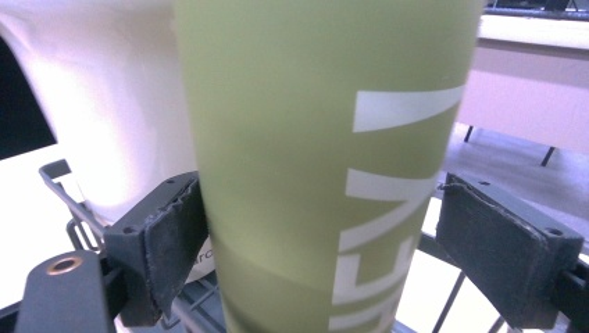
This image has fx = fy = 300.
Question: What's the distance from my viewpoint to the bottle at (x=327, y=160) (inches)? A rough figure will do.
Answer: roughly 2 in

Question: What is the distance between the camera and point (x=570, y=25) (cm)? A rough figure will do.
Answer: roughly 112 cm

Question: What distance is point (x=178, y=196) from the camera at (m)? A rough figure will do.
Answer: roughly 0.08 m

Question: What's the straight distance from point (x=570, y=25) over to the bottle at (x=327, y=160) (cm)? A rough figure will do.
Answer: roughly 157 cm

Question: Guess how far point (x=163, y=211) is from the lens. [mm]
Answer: roughly 70 mm

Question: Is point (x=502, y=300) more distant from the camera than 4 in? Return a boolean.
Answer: false

